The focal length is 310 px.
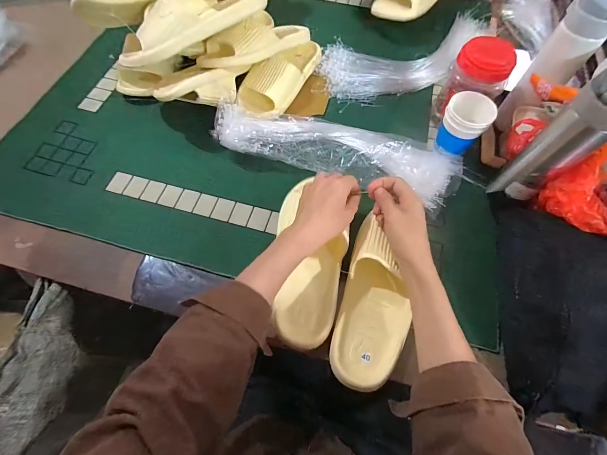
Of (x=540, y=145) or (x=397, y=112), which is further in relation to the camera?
(x=397, y=112)

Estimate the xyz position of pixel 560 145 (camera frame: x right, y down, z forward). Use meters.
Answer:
(0.339, -0.108, 0.410)

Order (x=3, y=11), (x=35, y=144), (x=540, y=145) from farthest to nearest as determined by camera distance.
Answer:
(x=3, y=11), (x=35, y=144), (x=540, y=145)

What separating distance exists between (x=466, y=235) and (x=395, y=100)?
1.063ft

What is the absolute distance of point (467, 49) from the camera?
0.505 meters

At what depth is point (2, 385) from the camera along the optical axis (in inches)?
14.81

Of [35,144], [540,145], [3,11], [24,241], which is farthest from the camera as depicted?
[3,11]

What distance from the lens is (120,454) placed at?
22.9 cm

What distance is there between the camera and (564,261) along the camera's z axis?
384mm

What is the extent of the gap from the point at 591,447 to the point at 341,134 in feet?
4.104

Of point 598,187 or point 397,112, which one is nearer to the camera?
point 598,187

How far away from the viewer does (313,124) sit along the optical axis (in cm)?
55.1

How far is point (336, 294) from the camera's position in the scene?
425 mm

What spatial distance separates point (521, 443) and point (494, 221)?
11.60 inches

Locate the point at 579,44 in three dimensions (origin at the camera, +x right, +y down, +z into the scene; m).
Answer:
(0.407, -0.270, 0.456)

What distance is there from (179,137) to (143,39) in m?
0.158

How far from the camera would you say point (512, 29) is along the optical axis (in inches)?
28.71

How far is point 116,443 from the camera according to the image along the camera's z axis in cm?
23.6

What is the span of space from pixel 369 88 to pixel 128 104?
1.609 ft

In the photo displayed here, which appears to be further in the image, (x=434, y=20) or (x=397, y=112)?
(x=434, y=20)

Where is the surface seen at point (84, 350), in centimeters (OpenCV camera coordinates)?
(-30.4, 17.1, 43.1)

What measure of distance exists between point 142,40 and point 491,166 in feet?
2.051

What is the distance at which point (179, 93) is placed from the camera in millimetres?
517
